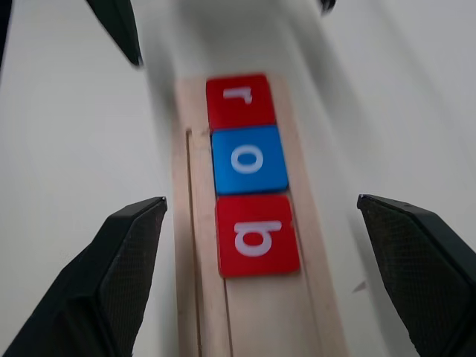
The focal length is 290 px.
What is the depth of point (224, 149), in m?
0.118
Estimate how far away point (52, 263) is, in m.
0.113
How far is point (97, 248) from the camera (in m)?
0.065
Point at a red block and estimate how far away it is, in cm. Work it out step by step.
Pixel: (256, 237)
Opposite edges: (255, 195), (259, 275)
Size in pixels = sqrt((259 - 255)**2 + (275 - 195)**2) = 80 px
Physical size ~ 2.8 cm
Distance = focal length * physical size / size in pixels = 290 * 2.8 / 80 = 10.2 cm
